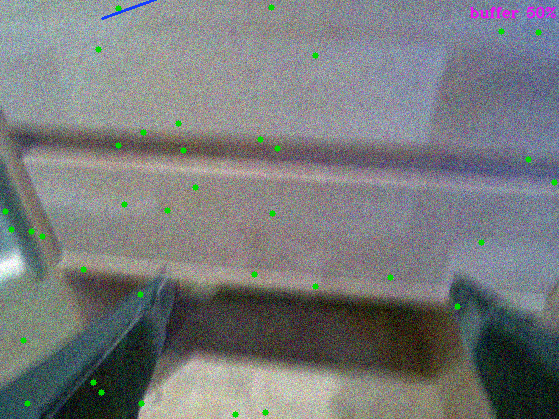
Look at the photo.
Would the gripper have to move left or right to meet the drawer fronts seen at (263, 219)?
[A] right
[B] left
B
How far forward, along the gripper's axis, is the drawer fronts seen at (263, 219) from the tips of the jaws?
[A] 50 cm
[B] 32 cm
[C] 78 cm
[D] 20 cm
D
